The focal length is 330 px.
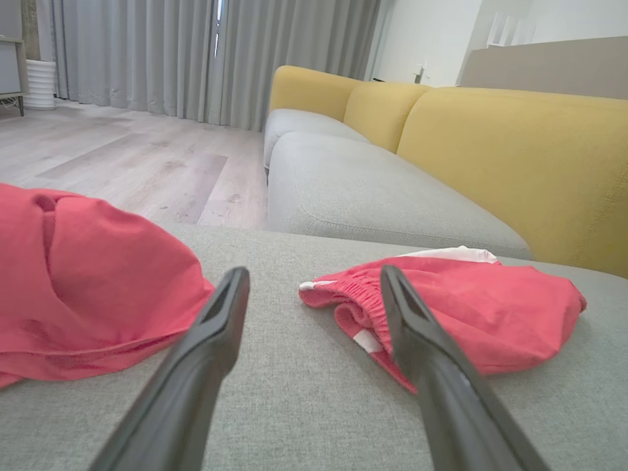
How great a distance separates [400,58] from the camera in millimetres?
2604

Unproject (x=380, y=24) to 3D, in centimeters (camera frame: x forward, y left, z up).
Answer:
(316.8, -62.7, 198.0)

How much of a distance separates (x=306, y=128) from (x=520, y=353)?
1665 mm

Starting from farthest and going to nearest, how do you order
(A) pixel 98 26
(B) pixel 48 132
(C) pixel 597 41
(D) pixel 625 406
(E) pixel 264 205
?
(A) pixel 98 26, (B) pixel 48 132, (E) pixel 264 205, (C) pixel 597 41, (D) pixel 625 406

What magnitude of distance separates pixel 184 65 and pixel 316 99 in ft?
4.890

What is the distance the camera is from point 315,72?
2.697 m

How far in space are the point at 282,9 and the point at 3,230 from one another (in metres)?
3.686

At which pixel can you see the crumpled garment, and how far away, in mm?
(14, 276), 156 mm

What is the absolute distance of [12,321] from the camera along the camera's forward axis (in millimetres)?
168

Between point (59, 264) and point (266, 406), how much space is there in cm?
13.6

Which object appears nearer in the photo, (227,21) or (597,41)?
(597,41)

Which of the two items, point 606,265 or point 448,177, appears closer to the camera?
point 606,265

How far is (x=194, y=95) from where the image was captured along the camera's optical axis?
335.2 cm

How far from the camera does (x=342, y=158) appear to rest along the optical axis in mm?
1052

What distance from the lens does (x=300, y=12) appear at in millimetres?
3189

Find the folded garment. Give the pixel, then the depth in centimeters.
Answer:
(475,310), 25.7 centimeters

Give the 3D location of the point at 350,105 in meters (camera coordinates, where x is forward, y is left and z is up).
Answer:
(2.599, -0.278, 1.004)

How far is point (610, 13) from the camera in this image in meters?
1.280

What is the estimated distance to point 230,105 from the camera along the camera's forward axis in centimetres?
343.3
